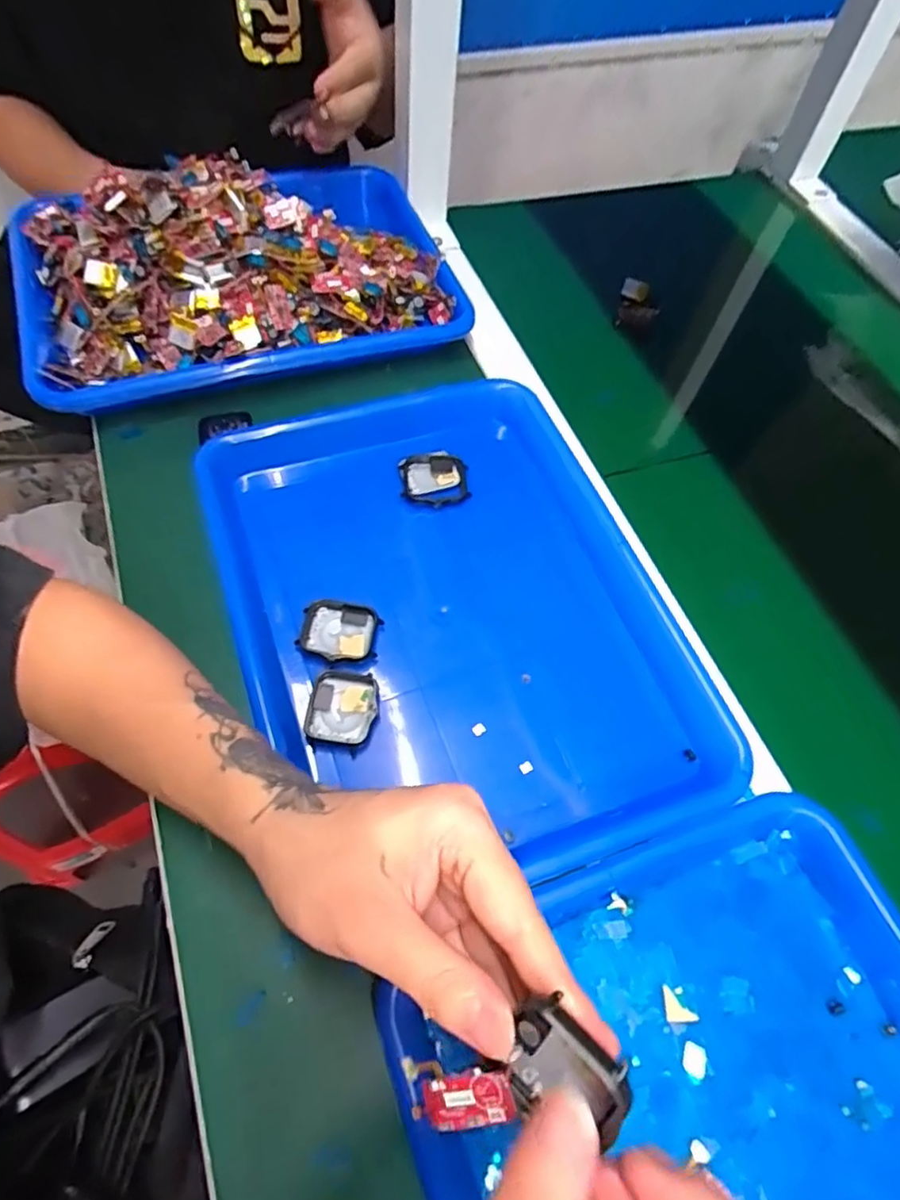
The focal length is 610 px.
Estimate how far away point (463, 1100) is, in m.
0.19
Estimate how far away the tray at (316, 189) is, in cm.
49.3
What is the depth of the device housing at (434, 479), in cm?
43.4
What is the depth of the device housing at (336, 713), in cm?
34.8
